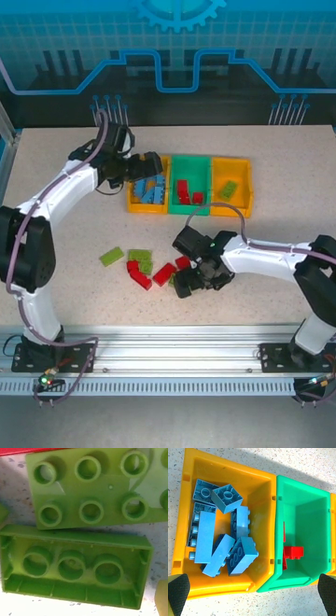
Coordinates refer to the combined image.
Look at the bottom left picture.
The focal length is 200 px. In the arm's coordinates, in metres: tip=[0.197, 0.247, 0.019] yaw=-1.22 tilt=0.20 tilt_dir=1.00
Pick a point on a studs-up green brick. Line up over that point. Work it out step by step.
Studs-up green brick: pixel (113, 486)
Where the gripper would land: (69, 589)
Offset right in the picture: about 0.018 m
Offset up in the picture: about 0.049 m
Picture right, in the arm's axes = (cos(yaw), sin(yaw)) = (cos(-1.22), sin(-1.22)) = (0.344, -0.939)
Picture up, in the arm's axes = (-sin(yaw), cos(yaw)) = (0.939, 0.344)
Move = offset right * picture right + offset up * picture up = 0.018 * (0.344, -0.939) + 0.049 * (0.939, 0.344) = (0.052, 0.000) m
Goal = tip + move = (0.197, 0.247) + (0.052, 0.000) = (0.249, 0.247) m
Length of the move = sqrt(0.052^2 + 0.000^2) = 0.052 m
Lined up before the move (within 0.02 m)? 0.052 >= 0.02, so no
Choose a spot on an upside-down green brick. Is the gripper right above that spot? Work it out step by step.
Upside-down green brick: pixel (73, 565)
Where the gripper would land: (69, 589)
Offset right in the picture: about 0.002 m
Offset up in the picture: about 0.012 m
Picture right, in the arm's axes = (cos(yaw), sin(yaw)) = (cos(-1.22), sin(-1.22)) = (0.344, -0.939)
Picture up, in the arm's axes = (-sin(yaw), cos(yaw)) = (0.939, 0.344)
Move = offset right * picture right + offset up * picture up = 0.002 * (0.344, -0.939) + 0.012 * (0.939, 0.344) = (0.012, 0.002) m
Goal = tip + move = (0.197, 0.247) + (0.012, 0.002) = (0.209, 0.249) m
Length of the move = sqrt(0.012^2 + 0.002^2) = 0.012 m
Lined up (within 0.02 m)? 0.012 < 0.02, so yes
